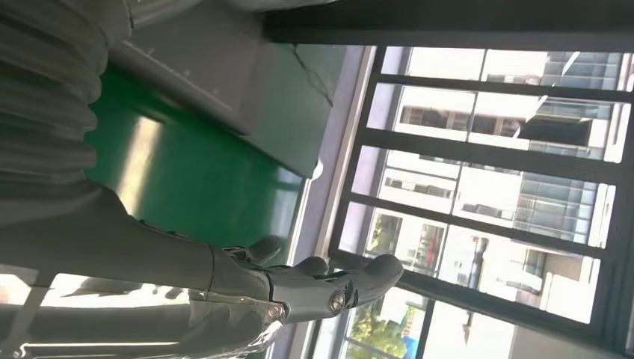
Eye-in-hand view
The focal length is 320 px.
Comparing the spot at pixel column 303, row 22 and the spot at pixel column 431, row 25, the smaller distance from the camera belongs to the spot at pixel column 431, row 25.
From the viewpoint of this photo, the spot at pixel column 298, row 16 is 17.9 inches away.
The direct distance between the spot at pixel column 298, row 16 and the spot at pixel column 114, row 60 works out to 10.1 inches.
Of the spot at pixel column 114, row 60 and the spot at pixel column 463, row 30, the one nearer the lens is the spot at pixel column 114, row 60.
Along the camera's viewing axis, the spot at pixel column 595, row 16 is 12.1 inches out.
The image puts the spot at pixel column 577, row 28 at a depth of 12.3 inches.
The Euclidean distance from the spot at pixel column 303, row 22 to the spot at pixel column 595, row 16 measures 12.8 inches.
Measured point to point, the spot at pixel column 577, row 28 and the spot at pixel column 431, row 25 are 5.5 inches apart.
